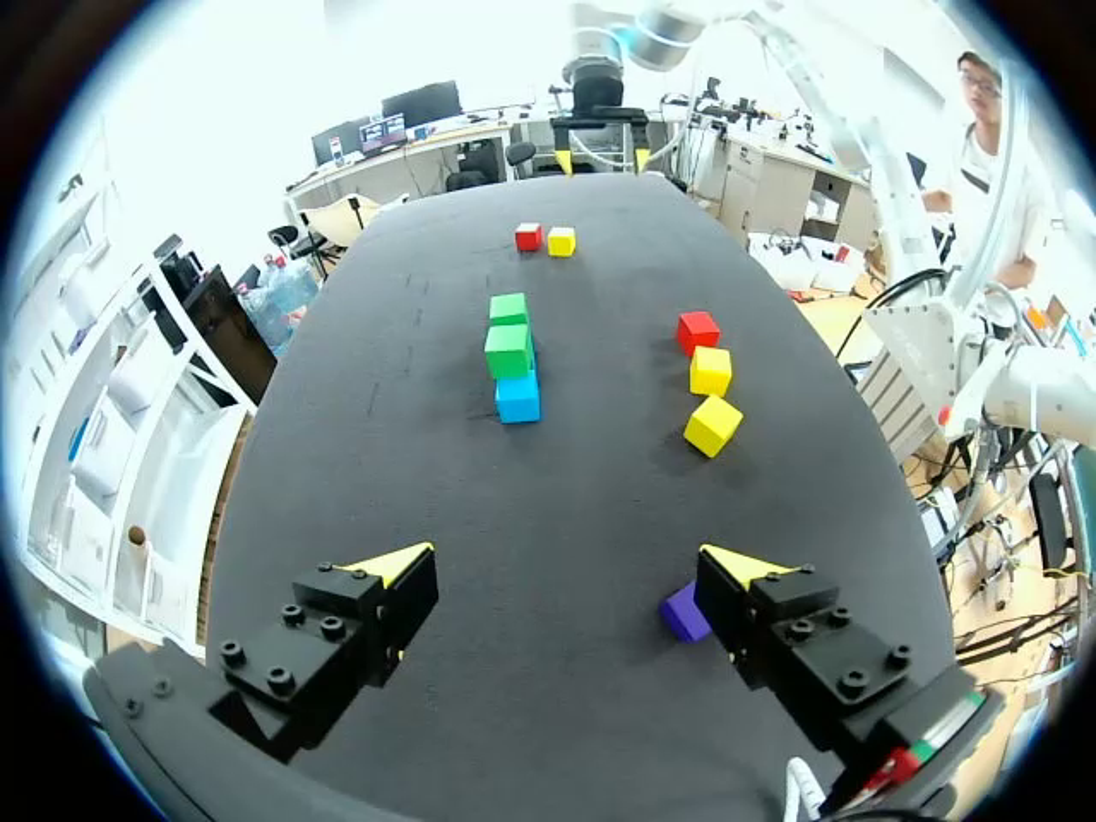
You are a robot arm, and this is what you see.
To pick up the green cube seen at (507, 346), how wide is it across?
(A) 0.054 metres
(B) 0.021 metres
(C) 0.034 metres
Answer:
C
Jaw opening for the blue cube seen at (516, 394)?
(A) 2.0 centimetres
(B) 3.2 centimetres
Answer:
B
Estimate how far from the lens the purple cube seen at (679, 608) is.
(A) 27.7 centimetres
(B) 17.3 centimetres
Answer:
B
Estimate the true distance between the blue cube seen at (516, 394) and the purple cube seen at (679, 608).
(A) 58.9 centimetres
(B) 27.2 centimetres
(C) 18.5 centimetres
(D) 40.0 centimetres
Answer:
C
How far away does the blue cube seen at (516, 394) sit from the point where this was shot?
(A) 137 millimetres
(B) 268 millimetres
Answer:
B
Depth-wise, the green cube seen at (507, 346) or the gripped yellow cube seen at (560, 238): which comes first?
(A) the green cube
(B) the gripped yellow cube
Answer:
A
